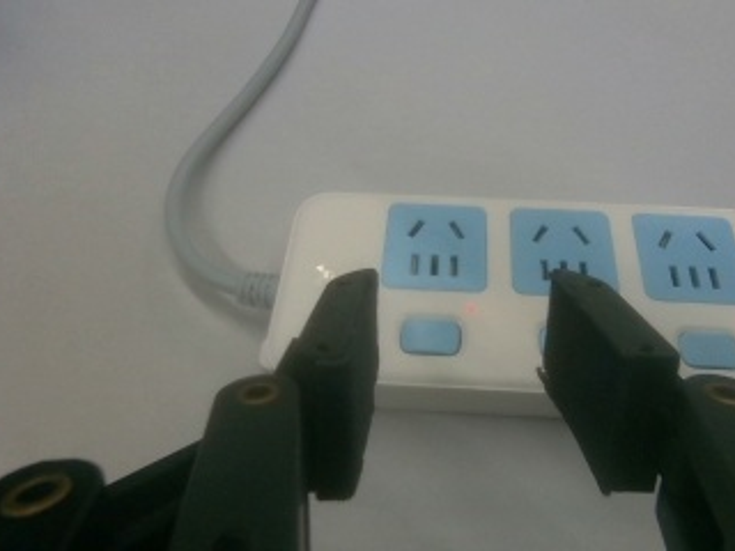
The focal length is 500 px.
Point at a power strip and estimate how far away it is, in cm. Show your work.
Position in the image: (465, 253)
Edges: (539, 415), (547, 204)
Size in the image = √((547 − 539)² + (415 − 204)²) = 211 px
Physical size ≈ 7.2 cm
Depth = focal length × physical size ÷ size in the image = 500 × 7.2 ÷ 211 = 17.1 cm
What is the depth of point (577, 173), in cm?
22.3
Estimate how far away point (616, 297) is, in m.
0.09
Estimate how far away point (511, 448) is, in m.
0.17
